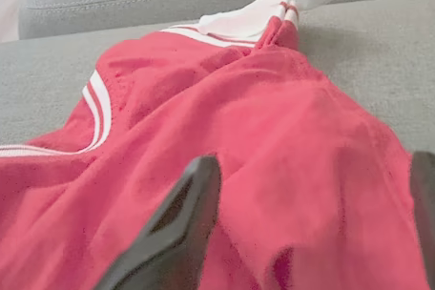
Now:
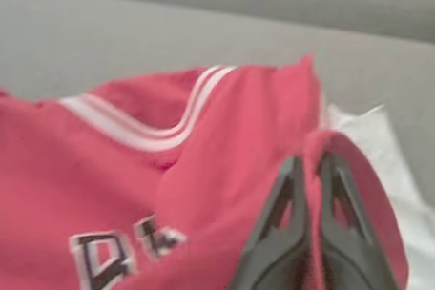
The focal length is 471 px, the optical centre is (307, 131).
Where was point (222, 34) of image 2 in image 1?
hidden
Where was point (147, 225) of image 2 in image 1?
out of view
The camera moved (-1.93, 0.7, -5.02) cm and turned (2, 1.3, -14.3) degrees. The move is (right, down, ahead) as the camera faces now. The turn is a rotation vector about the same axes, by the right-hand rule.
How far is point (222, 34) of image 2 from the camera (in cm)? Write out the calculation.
Match in image 1: hidden, so can't triangulate
Depth by eye ≈ 41.1 cm
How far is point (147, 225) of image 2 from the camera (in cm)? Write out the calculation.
Match in image 1: out of view, so can't triangulate
Depth by eye ≈ 22.4 cm
